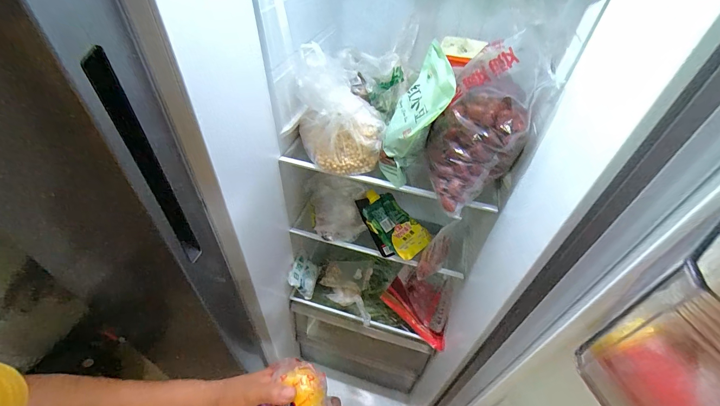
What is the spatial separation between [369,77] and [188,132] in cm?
41.1

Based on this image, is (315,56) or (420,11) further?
(420,11)

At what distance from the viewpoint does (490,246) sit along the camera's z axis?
1.986 feet

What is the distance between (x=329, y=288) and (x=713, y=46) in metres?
0.81

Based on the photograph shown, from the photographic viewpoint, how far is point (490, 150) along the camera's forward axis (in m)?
0.49

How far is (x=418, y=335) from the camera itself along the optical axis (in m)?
0.81

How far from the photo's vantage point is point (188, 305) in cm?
90.4

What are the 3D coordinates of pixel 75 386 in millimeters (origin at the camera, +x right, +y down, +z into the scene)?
(-303, 195, 346)

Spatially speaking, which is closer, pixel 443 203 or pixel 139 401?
pixel 139 401

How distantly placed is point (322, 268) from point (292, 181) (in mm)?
314

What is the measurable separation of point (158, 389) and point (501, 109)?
0.56 m

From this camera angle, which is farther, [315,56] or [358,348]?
[358,348]

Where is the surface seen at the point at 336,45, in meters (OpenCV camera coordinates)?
(-0.051, -0.339, 0.703)

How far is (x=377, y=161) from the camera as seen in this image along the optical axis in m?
0.59

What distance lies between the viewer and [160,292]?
2.904 feet

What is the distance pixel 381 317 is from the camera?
88.9 cm

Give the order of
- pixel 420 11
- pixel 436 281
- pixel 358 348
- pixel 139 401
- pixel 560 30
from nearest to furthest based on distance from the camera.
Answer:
1. pixel 139 401
2. pixel 560 30
3. pixel 420 11
4. pixel 436 281
5. pixel 358 348

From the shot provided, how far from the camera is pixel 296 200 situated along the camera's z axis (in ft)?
2.54

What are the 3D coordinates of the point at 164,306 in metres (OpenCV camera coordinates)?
(-0.539, 0.287, 0.898)

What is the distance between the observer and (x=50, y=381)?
1.131ft

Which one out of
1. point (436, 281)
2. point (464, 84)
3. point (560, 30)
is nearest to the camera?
point (560, 30)

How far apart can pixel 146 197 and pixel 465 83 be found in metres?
0.47

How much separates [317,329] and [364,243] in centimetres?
41.4
